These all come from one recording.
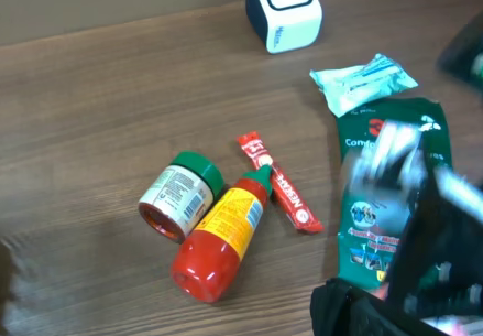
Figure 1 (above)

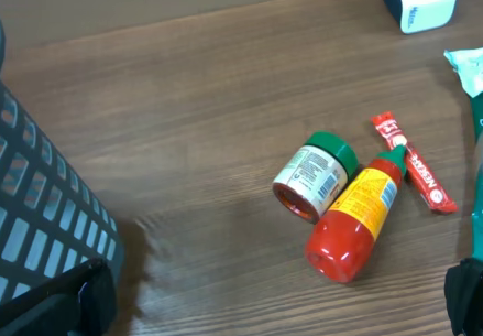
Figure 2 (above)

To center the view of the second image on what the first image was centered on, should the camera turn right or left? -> right
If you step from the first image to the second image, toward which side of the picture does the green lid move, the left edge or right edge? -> right edge
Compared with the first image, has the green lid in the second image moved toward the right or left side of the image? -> right
